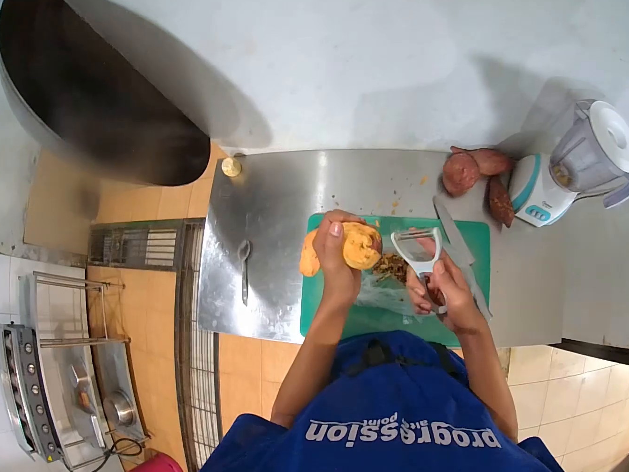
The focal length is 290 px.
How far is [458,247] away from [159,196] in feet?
6.449

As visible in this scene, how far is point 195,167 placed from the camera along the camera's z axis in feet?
1.963

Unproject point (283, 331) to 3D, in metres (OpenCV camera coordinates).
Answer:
(-0.081, 0.239, 0.693)

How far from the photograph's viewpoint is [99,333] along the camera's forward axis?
1.889 metres

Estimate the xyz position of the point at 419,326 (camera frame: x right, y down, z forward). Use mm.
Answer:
(235, 203, 592)

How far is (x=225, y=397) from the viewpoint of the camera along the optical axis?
4.797 feet

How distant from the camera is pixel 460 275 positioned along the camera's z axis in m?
0.351

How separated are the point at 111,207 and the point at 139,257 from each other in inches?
24.02

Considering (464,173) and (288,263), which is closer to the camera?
(464,173)

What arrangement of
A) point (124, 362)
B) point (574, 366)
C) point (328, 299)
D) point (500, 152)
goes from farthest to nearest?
point (124, 362)
point (574, 366)
point (500, 152)
point (328, 299)

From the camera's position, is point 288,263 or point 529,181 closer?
point 529,181

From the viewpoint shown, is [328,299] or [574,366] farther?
[574,366]

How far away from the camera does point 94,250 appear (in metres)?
2.109

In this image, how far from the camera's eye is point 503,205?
57.3cm

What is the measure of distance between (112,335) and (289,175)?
201.1 centimetres

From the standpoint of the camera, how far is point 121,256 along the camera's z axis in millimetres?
2072

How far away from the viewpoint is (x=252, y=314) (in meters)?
0.713

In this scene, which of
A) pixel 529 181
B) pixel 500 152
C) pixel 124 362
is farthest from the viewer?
pixel 124 362

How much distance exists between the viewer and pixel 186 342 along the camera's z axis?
64.00 inches

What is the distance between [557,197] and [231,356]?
168.0cm

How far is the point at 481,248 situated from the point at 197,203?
169.8 centimetres

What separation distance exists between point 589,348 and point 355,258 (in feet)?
2.965

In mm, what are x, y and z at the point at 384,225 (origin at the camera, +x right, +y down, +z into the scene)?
(165, -25, 669)
